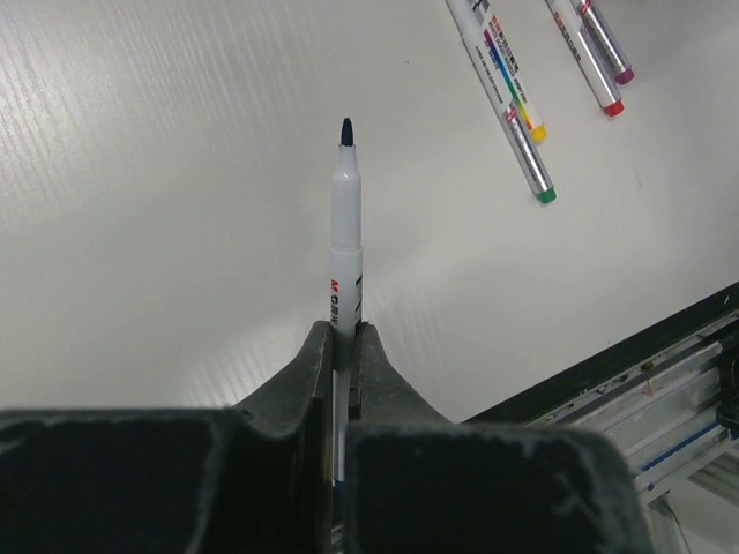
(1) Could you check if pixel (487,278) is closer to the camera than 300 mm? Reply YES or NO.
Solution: YES
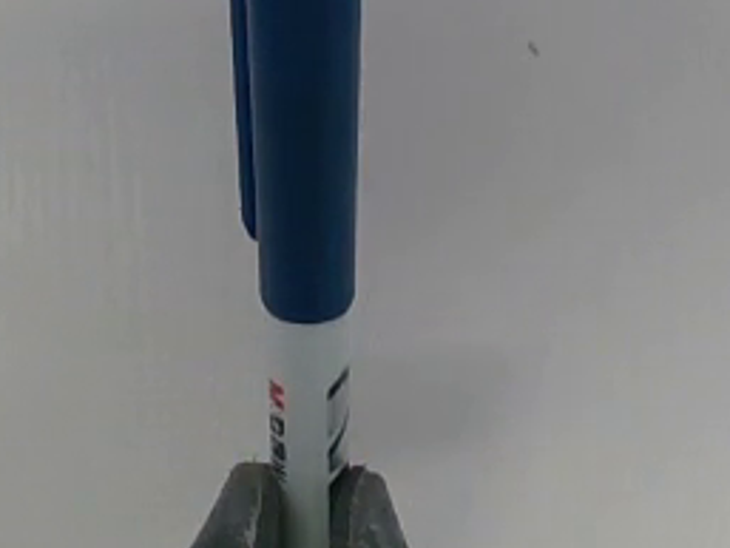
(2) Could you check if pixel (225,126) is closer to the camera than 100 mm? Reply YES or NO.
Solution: NO
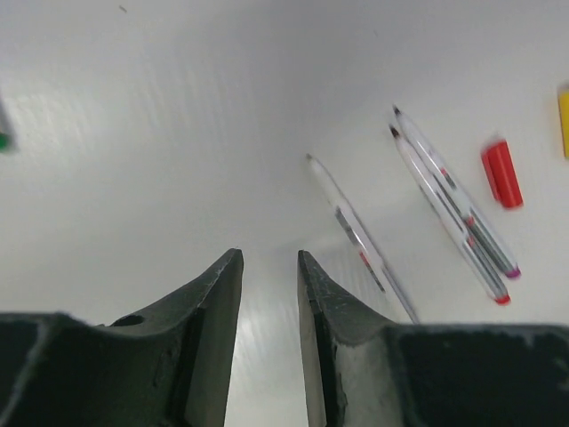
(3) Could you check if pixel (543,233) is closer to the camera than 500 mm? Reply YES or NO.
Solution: YES
